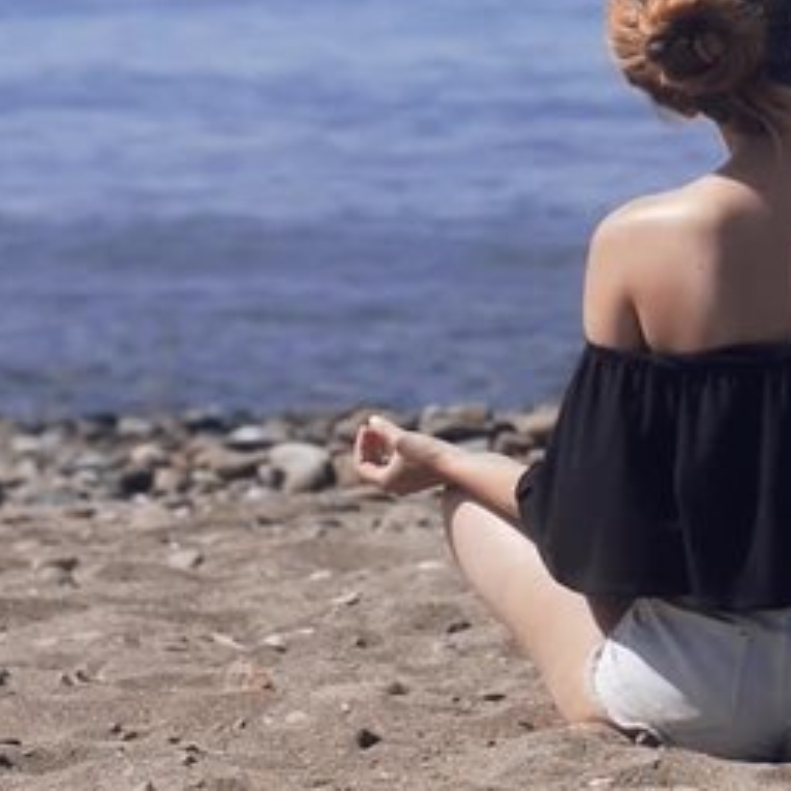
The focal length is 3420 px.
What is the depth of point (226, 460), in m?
10.117
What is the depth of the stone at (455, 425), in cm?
1088.3
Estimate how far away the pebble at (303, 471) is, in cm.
959.4
